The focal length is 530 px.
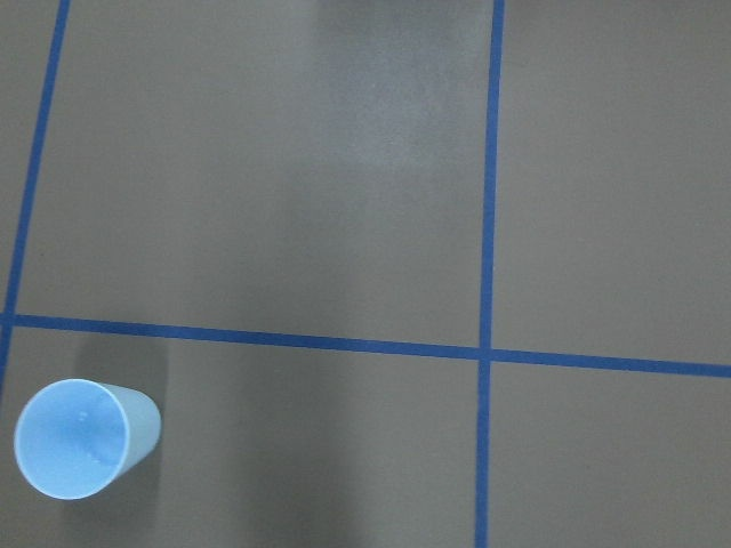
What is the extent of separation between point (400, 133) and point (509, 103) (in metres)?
0.10

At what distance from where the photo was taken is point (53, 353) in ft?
1.45

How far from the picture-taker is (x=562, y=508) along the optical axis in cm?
41.8

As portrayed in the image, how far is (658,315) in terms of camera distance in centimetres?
43.9

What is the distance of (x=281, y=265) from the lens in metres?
0.45

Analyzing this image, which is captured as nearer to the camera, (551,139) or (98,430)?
(98,430)

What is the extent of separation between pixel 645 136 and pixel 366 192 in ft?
0.82

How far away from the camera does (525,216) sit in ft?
1.48

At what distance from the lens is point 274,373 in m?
0.44

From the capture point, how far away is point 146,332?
442 millimetres

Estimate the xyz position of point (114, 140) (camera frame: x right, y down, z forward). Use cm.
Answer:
(-22.2, -11.6, 46.6)

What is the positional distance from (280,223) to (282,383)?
5.32 inches

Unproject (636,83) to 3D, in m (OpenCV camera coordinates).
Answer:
(0.241, -0.168, 0.468)

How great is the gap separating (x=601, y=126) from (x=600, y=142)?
0.01m

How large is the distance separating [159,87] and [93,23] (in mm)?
91

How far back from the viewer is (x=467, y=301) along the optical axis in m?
0.44

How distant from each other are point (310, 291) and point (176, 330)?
0.382 feet

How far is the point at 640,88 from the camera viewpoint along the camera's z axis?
467 mm

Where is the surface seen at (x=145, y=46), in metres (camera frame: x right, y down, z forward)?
(-0.200, -0.206, 0.479)

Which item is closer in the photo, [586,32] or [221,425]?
[221,425]

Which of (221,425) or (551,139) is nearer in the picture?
(221,425)
